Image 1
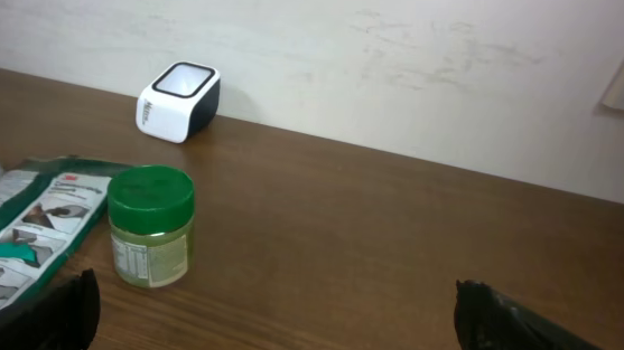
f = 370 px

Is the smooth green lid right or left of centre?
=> Left.
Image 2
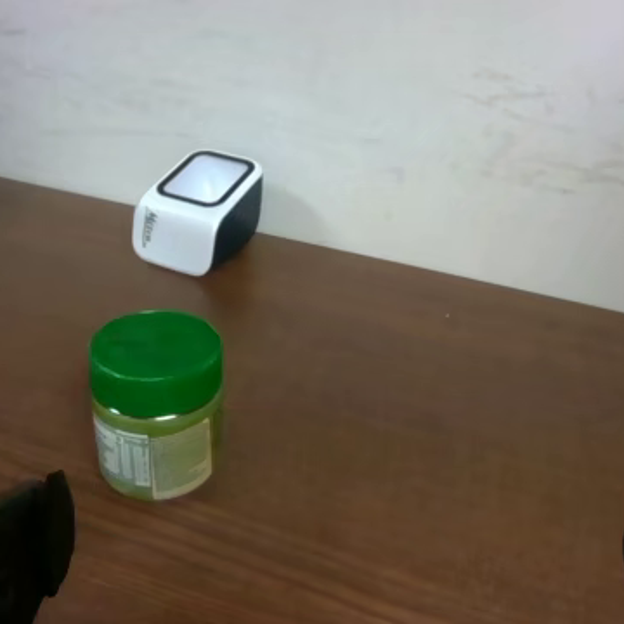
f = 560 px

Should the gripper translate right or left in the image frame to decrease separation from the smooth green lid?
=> Left.
